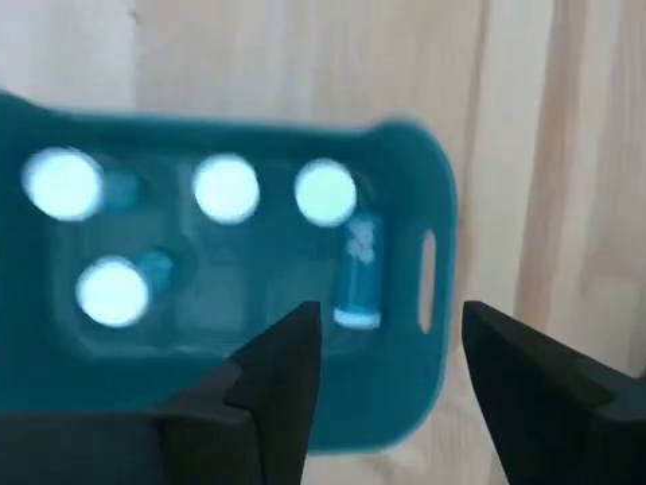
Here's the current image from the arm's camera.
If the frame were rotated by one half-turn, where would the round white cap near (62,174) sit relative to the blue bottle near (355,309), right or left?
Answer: right
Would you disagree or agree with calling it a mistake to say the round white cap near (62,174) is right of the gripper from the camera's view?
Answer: agree
